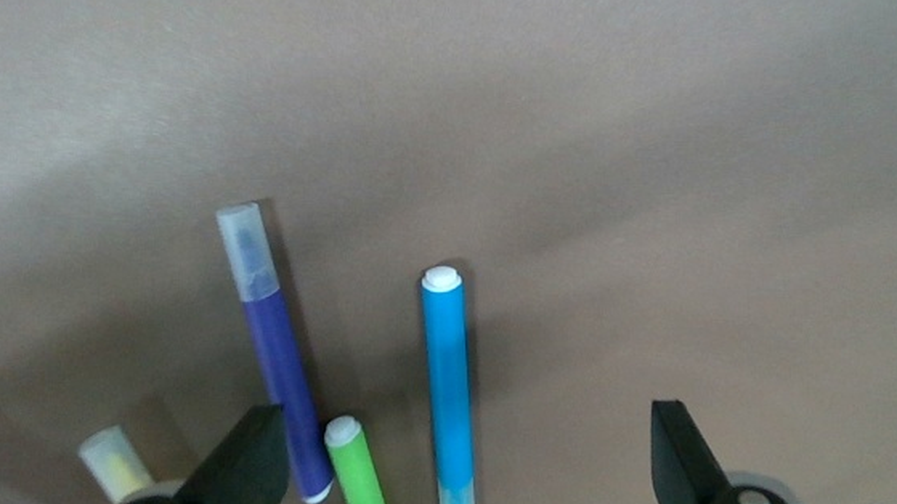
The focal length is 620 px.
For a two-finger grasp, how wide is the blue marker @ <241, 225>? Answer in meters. 0.014m
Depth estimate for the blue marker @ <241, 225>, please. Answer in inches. It's 9.2in away.
